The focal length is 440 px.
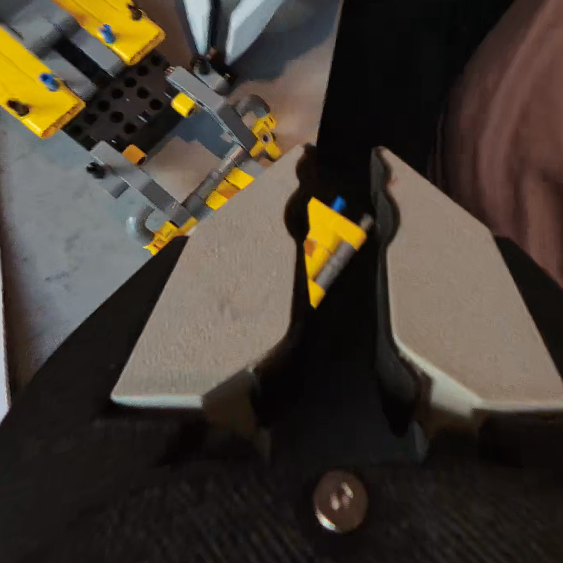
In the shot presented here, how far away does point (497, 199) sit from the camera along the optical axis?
0.858 ft

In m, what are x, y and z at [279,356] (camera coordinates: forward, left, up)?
(0.075, 0.000, -0.011)

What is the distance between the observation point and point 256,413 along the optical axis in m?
0.078

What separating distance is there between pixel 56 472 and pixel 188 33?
0.231 metres

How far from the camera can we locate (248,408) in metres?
0.076

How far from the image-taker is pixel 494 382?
67 millimetres

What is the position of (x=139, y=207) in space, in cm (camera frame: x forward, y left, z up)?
(20.7, 6.3, 3.5)

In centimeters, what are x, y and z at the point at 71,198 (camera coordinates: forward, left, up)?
(22.7, 10.0, 4.2)

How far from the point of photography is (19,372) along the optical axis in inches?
8.81

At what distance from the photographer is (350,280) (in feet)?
1.196

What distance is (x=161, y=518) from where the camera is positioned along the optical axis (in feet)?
0.186

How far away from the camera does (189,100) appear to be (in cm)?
20.4

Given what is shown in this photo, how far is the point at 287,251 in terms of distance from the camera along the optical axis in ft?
0.305
